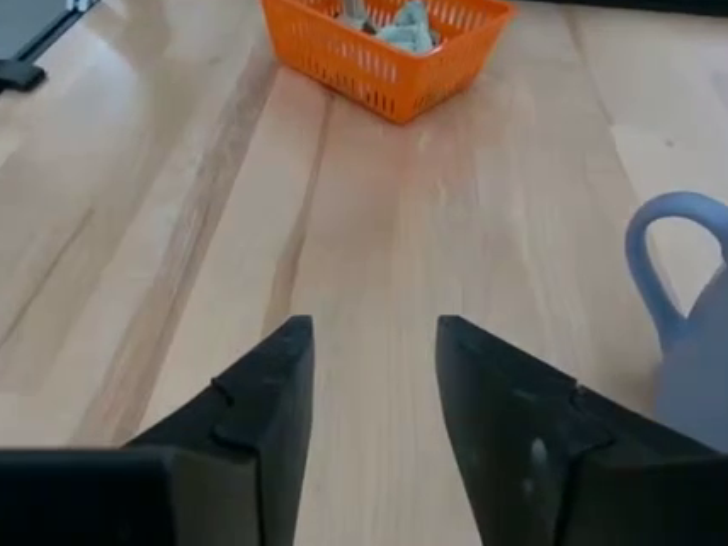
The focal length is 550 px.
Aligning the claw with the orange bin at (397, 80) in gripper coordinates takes 36 mm to the right and 31 mm up.
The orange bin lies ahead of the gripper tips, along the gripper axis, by 254 mm.
